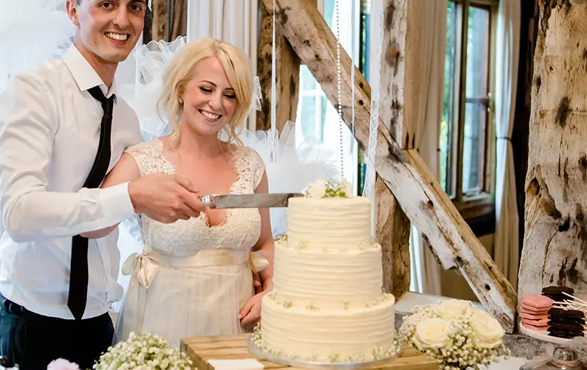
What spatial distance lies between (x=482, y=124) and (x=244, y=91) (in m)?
5.63

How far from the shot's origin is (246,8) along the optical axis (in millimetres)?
4211

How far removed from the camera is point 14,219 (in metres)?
2.05

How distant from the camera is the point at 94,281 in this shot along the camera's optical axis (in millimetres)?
2360

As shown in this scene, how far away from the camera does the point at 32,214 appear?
6.66ft

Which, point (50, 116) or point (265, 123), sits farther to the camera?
point (265, 123)

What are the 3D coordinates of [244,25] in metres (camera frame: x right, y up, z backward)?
(-0.25, 0.82, -4.19)

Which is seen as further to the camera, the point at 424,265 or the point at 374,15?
the point at 424,265

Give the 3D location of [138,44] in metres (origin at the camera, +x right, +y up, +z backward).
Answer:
(-0.77, 0.70, -4.02)

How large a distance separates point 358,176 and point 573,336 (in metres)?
3.98

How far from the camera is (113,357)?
183cm

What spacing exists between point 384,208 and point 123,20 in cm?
232

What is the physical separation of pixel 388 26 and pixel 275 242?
2505 millimetres

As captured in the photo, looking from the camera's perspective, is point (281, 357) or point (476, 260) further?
point (476, 260)

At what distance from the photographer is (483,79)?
7.64 m

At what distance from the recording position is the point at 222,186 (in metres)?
2.47

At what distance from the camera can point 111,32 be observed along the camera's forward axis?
7.68 feet

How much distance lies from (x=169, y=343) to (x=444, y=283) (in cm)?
503

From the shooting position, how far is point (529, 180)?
12.3 ft

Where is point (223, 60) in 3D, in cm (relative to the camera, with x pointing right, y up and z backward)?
(-21, 37, -242)

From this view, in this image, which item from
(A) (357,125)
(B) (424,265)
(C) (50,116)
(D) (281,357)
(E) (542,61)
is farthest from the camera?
(B) (424,265)

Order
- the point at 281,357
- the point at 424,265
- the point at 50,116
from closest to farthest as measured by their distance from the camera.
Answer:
the point at 281,357 → the point at 50,116 → the point at 424,265

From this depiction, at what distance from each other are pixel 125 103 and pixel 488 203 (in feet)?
18.8
